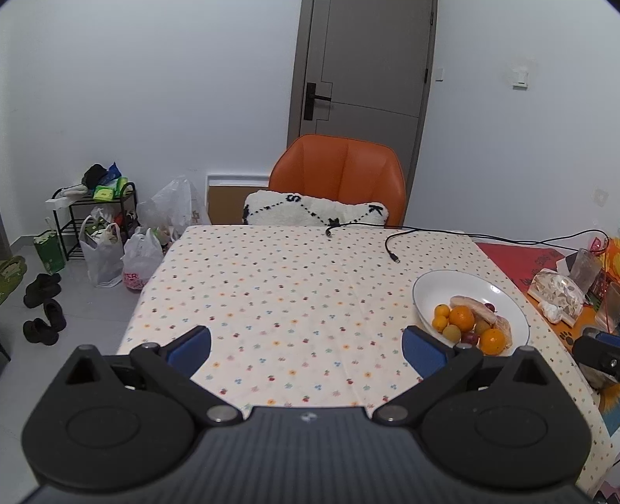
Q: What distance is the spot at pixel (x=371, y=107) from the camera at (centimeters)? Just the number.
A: 165.2
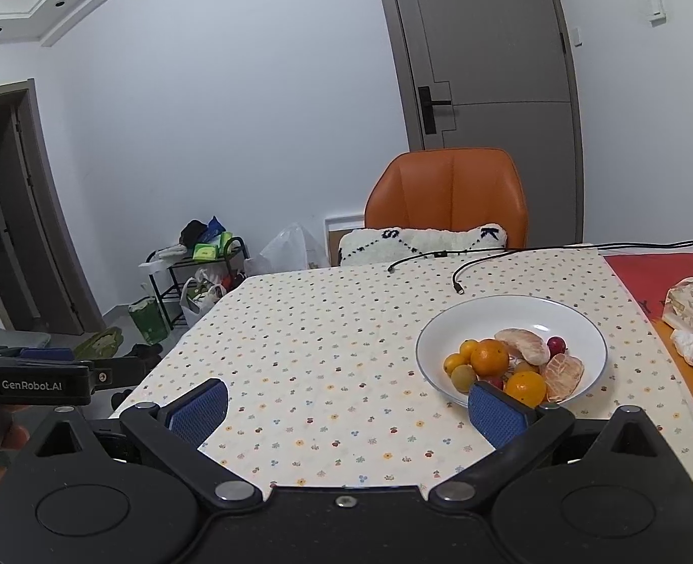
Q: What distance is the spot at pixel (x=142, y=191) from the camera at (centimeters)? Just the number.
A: 215.1
